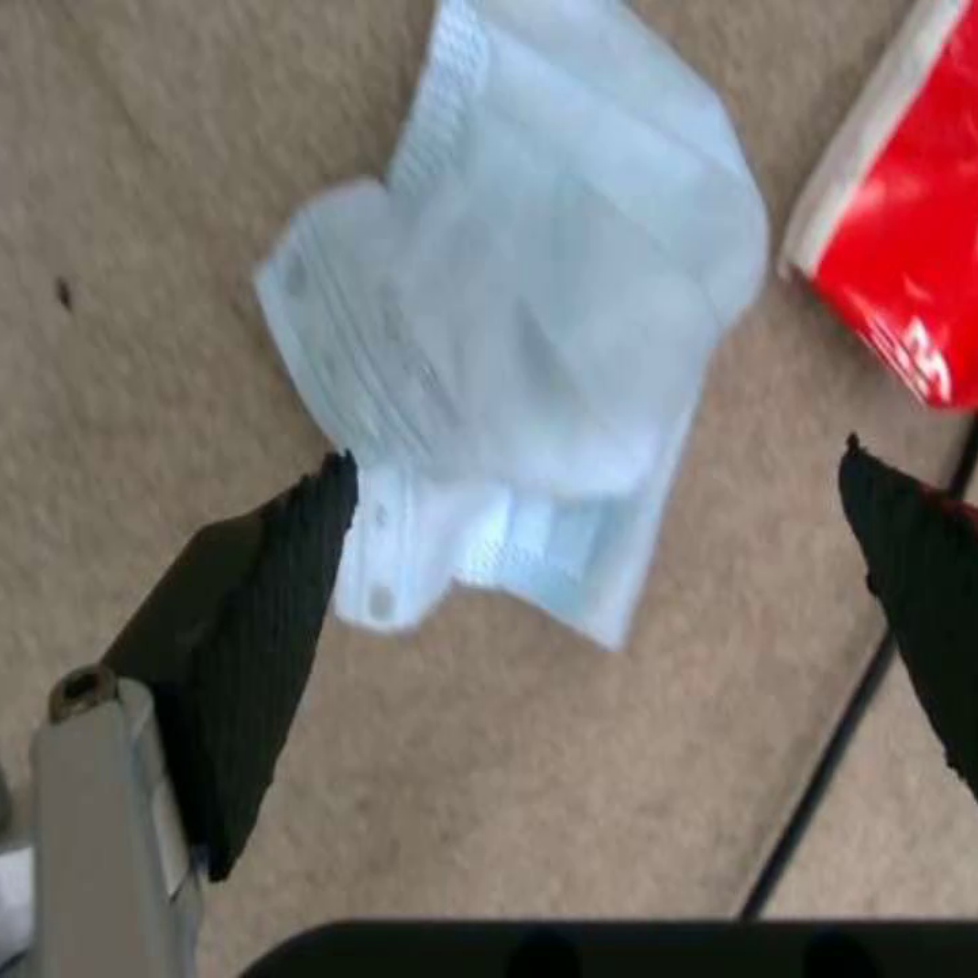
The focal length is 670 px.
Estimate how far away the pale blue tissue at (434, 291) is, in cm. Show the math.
Physical size ≈ 10.7 cm
Endpoints: (284, 232), (700, 396)
Size in the image = √((700 - 284)² + (396 - 232)²) = 447 px
Distance from the camera = focal length × physical size / size in the image = 670 × 10.7 / 447 = 16.0 cm
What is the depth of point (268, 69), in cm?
12.8
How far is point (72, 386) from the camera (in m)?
0.123
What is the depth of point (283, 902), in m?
0.161
